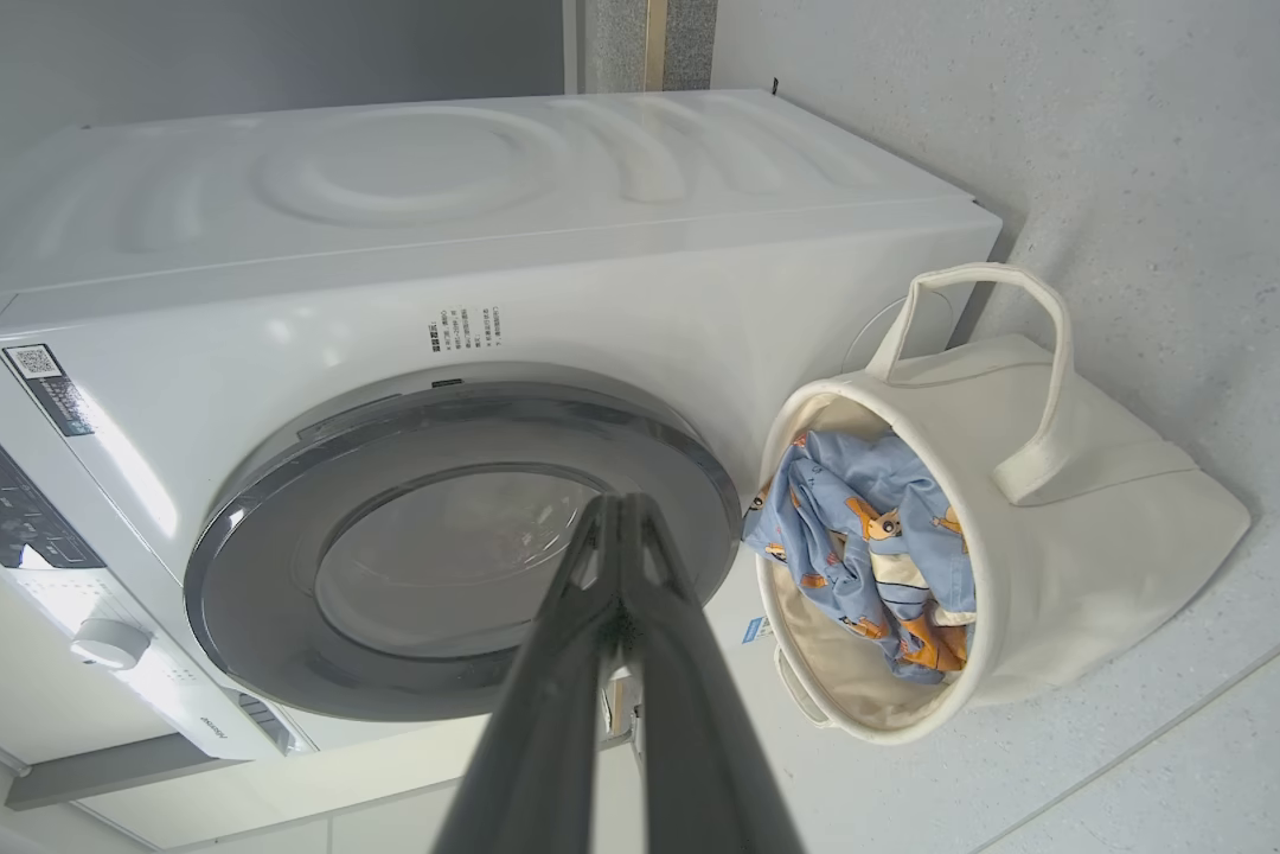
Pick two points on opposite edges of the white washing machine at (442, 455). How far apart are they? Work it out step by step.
Physical span ≈ 65.5 cm
Endpoints: (418, 104), (460, 716)
Apparent span = √((460 - 418)² + (716 - 104)²) = 613 px
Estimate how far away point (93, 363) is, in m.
0.363
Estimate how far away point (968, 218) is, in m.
0.455
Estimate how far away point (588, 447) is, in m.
0.448
